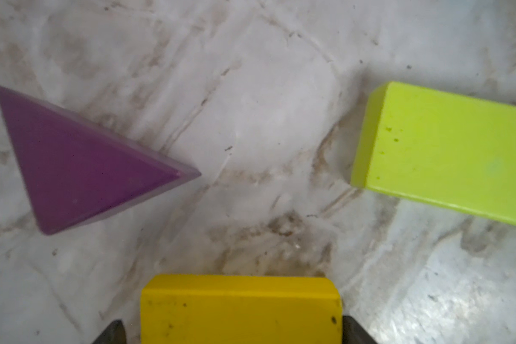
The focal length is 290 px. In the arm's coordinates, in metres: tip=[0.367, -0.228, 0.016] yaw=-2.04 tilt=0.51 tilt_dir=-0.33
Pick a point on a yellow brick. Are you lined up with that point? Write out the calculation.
Yellow brick: pixel (236, 335)
Where the gripper would land: (231, 332)
Offset right in the picture ≈ 0.002 m
Offset up in the picture ≈ 0.004 m
Picture right, in the arm's axes = (cos(yaw), sin(yaw)) = (cos(-2.04), sin(-2.04)) = (-0.452, -0.892)
Picture up, in the arm's axes = (-sin(yaw), cos(yaw)) = (0.892, -0.452)
Move = offset right · picture right + offset up · picture up = 0.002 · (-0.452, -0.892) + 0.004 · (0.892, -0.452) = (0.003, -0.004) m
Target = tip + move = (0.367, -0.228) + (0.003, -0.004) = (0.370, -0.232) m
Length of the move = √(0.003² + (-0.004)²) = 0.005 m
Lined up (within 0.02 m)? 0.005 < 0.02, so yes
